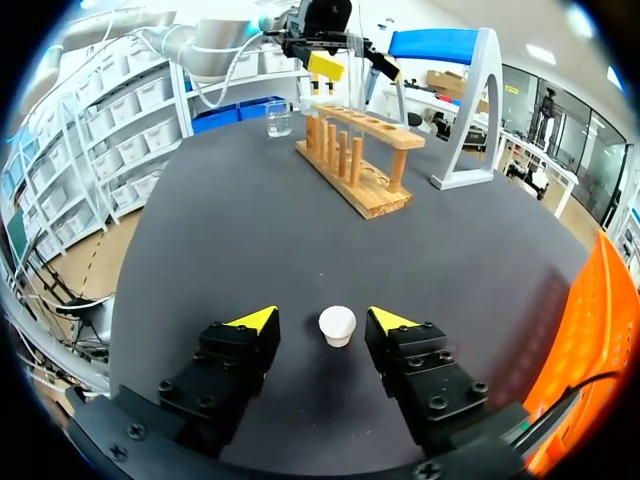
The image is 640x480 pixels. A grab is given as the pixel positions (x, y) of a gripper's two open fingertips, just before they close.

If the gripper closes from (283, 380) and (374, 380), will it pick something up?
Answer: No

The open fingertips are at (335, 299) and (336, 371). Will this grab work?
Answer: Yes

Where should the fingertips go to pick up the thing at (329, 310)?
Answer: [[304, 330], [368, 334]]

